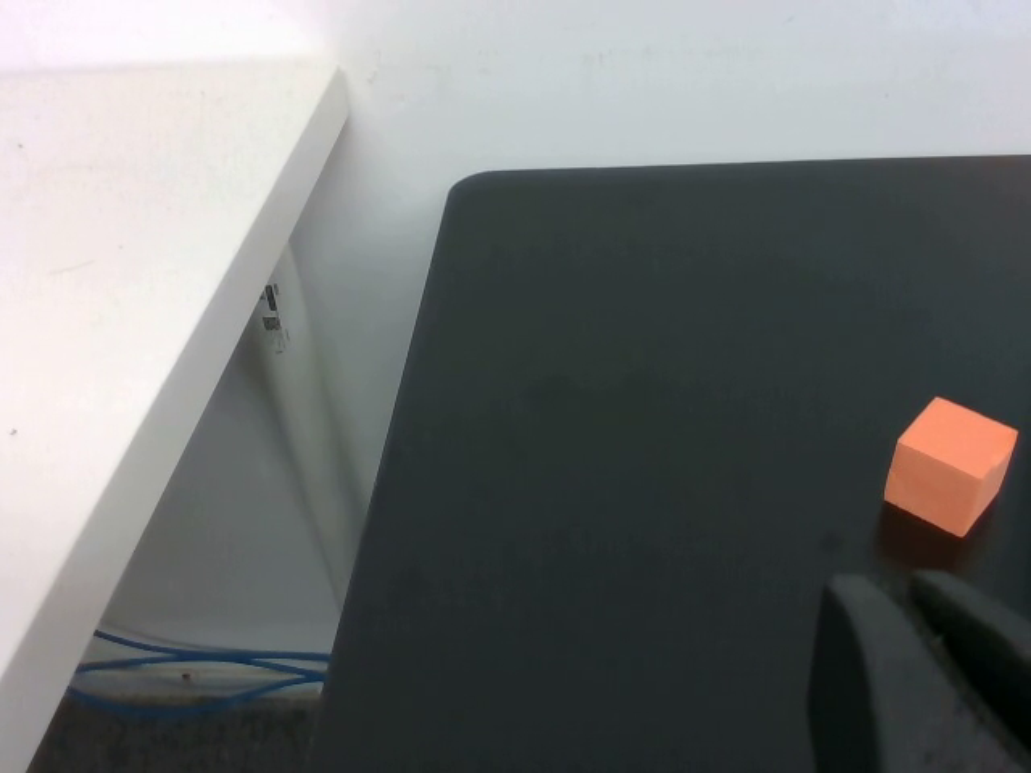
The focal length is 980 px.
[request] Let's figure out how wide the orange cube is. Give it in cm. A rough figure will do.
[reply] Approx. 4 centimeters
